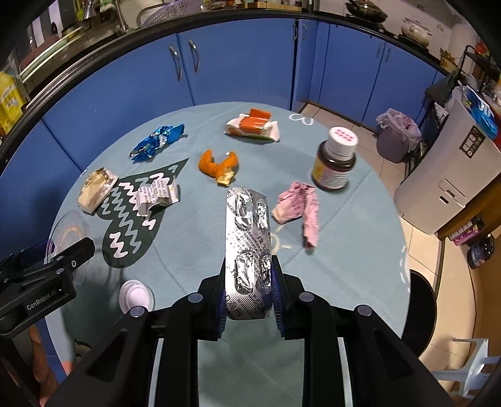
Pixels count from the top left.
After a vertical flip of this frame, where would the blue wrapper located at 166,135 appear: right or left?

left

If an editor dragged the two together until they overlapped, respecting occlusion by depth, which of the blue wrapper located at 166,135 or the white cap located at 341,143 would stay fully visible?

the white cap

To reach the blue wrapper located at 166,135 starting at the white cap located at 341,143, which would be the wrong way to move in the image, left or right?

right

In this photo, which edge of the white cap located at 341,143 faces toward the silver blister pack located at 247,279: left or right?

left

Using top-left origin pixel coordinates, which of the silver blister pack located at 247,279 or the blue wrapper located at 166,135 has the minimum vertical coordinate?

the blue wrapper

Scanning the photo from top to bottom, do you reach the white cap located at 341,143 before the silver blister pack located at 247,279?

yes

